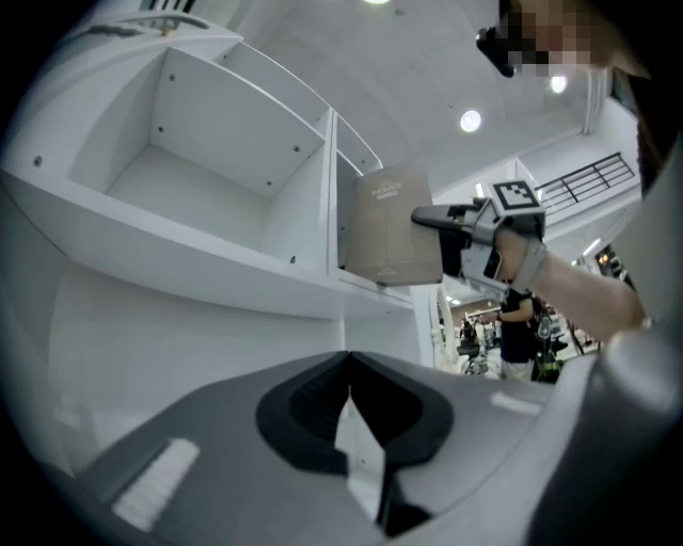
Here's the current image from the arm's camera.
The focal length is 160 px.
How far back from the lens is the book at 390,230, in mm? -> Around 276 mm
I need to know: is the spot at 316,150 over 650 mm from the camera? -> No
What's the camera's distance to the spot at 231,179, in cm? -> Around 35 cm
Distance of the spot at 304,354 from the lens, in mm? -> Around 400 mm
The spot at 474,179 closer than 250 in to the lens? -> Yes
